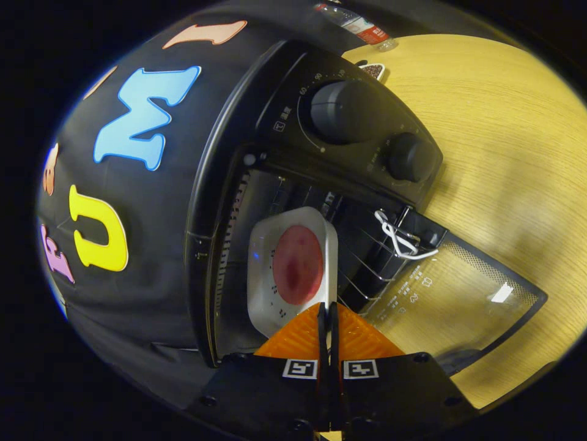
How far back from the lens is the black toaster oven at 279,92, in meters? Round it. approximately 0.07 meters
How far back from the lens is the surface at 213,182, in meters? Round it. approximately 0.09 meters
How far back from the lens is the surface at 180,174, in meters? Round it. approximately 0.46 meters
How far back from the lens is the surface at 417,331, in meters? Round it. approximately 0.14 meters
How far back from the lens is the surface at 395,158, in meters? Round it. approximately 0.10 meters
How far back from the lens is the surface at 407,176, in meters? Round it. approximately 0.11 meters
